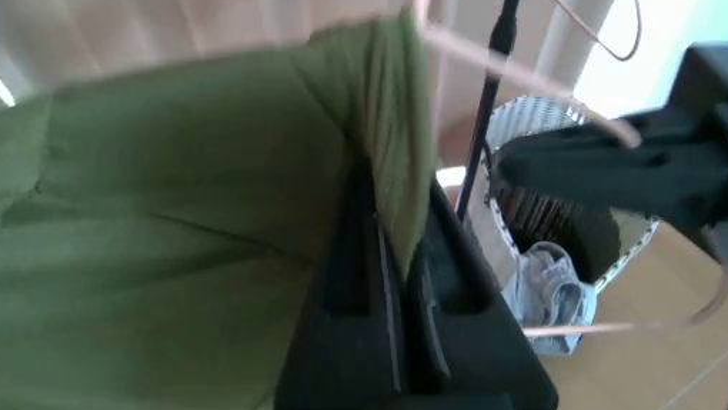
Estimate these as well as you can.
Measured from the camera, the closer of the point at <577, 389> and the point at <174, 50> is the point at <174, 50>.
As far as I can tell, the point at <106, 66> is 61.9 centimetres from the camera.
In this image, the depth of the point at <640, 382> is roughly 113.6 centimetres.
The point at <610, 35> is at a depth of 120.8 centimetres.
The point at <678, 33> is at a depth of 120.0 centimetres.
The straight-line distance between the point at <678, 33> and the point at <610, 35> is 17.2 centimetres.
The distance between the lens and the point at <617, 226> is 111.5 centimetres.
